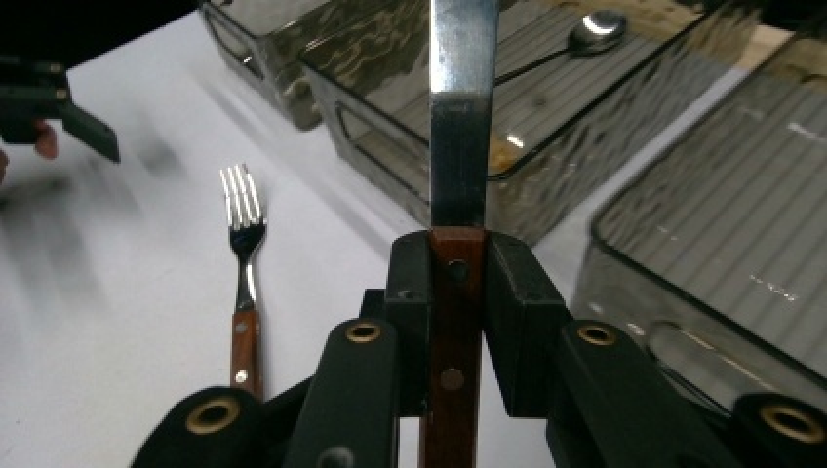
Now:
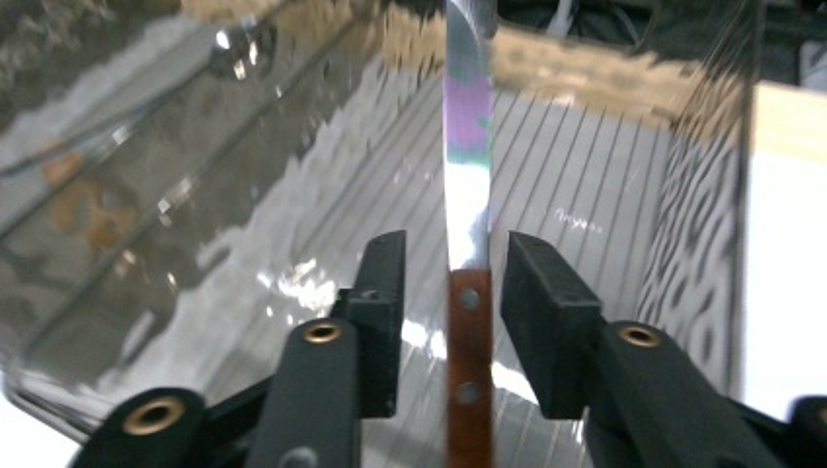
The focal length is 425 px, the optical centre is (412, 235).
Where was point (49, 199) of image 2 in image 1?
[574, 121]
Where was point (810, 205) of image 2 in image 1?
out of view
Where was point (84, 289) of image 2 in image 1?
[628, 188]
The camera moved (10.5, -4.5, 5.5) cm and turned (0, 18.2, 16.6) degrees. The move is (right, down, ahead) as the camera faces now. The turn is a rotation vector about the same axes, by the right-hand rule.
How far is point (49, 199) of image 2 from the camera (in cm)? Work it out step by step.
Match in image 1: (574, 121)
Lens distortion: small
Corrected for the turn = (574, 121) rotated by (0, -18.2, -16.6) degrees = (397, 107)
Parallax in x = 397 - 49 = 348 px
Pixels from centre = 397 - 412 = -15 px
Depth = (focal length * move right - pixels from centre * move ahead) / parallax = (425 * 10.5 - (-15) * 5.5) / 348 = (4462.5 - (-82.5)) / 348 = 4545 / 348 = 13.1 cm
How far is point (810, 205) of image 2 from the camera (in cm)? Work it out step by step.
Match in image 1: out of view, so can't triangulate
Estimated depth ~ 19.9 cm
